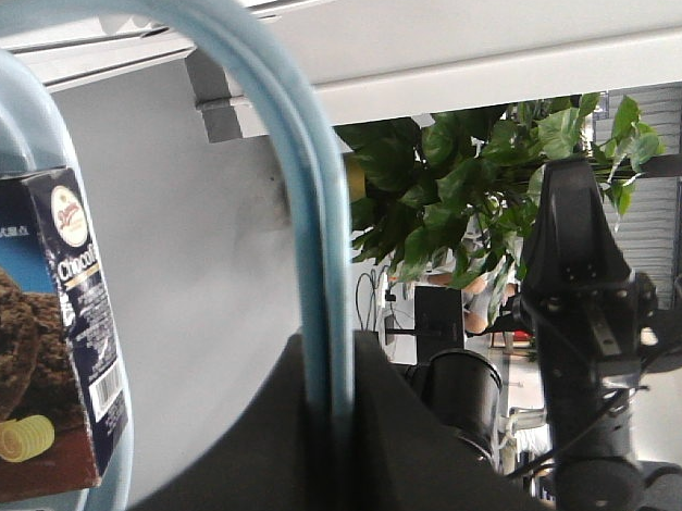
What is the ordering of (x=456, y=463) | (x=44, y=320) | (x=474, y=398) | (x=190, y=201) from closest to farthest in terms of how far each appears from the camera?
1. (x=456, y=463)
2. (x=44, y=320)
3. (x=474, y=398)
4. (x=190, y=201)

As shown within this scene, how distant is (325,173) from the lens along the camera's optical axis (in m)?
0.087

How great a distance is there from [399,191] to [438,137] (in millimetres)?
299

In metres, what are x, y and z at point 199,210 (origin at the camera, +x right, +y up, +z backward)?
(-0.404, 0.129, -1.519)

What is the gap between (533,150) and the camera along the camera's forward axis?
62.00 inches

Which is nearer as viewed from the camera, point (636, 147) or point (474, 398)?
point (474, 398)

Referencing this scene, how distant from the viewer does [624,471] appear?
388 mm

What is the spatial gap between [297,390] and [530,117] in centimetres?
168.9

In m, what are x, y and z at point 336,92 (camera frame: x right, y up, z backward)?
(-0.012, 0.447, -1.453)

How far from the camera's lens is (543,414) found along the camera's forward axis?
437 millimetres

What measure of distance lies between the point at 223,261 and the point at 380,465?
1574 millimetres

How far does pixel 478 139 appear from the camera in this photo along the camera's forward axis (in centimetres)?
165.4

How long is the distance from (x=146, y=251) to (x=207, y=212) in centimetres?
28.1

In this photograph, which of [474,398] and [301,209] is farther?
[474,398]

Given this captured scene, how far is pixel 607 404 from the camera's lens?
36.2cm

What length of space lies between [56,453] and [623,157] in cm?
164.2

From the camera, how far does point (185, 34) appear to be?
85mm

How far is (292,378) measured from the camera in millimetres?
99

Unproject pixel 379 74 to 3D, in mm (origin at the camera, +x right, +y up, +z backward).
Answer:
(100, 476, -1389)

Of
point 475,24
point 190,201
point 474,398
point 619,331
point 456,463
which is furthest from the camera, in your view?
point 190,201

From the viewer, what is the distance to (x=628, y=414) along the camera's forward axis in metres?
0.375

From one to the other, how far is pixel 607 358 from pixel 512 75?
3.595ft

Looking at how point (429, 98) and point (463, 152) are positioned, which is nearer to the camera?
point (429, 98)
